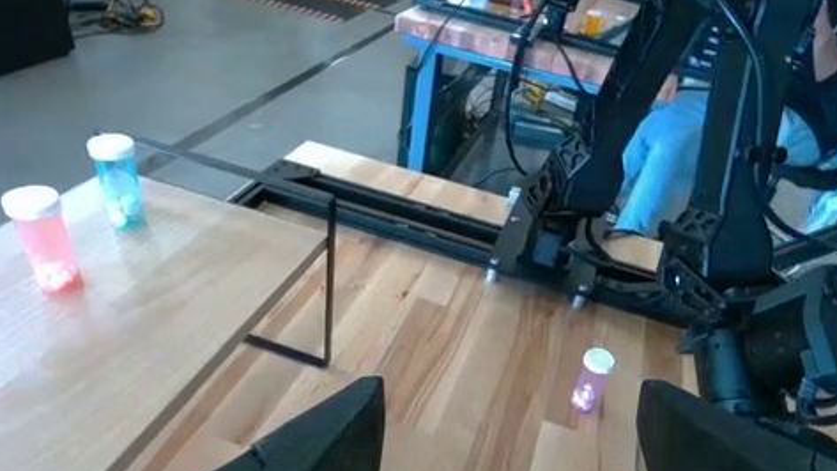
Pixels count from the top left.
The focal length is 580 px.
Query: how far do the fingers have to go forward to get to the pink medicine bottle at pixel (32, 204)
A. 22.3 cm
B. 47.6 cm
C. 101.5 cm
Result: A.
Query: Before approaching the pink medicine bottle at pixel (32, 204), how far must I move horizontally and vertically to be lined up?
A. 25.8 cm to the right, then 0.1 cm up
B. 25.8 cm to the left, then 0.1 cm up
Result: B.
